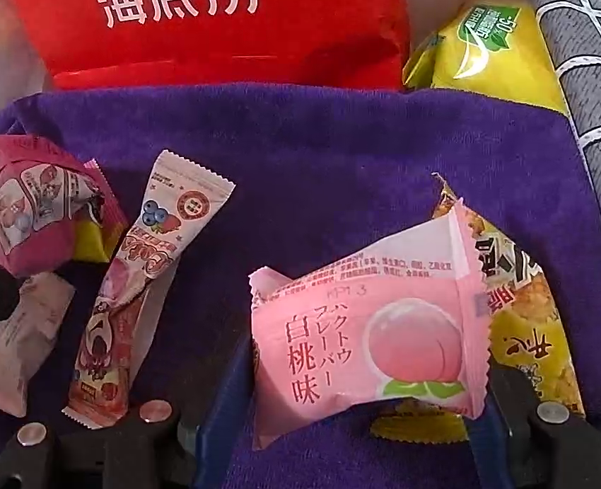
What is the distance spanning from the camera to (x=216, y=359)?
0.324ft

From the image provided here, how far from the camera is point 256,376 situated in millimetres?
104

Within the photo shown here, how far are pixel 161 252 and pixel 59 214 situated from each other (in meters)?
0.05

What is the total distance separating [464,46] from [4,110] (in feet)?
0.97

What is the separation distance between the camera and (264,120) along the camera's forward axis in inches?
8.54

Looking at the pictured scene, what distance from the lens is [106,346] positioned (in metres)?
0.15

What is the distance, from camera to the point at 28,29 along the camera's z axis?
0.21 m

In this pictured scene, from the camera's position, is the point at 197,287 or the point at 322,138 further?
the point at 322,138

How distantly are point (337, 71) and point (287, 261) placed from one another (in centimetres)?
9.6

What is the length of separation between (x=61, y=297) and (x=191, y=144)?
0.359 ft

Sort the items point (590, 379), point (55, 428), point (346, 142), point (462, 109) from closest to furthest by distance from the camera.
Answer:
point (590, 379), point (55, 428), point (462, 109), point (346, 142)

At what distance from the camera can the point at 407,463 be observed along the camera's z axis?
13.3 cm

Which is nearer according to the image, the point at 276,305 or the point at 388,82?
the point at 276,305

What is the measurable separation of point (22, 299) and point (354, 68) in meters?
0.19

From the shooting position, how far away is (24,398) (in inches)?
5.94

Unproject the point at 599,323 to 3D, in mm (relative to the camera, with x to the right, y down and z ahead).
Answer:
(98, 28, 118)

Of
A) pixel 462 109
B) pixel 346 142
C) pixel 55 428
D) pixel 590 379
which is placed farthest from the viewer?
pixel 346 142

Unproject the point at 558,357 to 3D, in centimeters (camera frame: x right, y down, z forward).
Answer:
(7.4, 3.5, 10.9)

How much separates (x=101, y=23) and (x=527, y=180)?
0.23m

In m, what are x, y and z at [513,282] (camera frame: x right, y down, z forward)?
(0.063, 0.012, 0.119)

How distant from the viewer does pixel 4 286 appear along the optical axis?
122 mm

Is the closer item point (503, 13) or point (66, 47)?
point (503, 13)

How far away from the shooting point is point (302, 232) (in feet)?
0.64
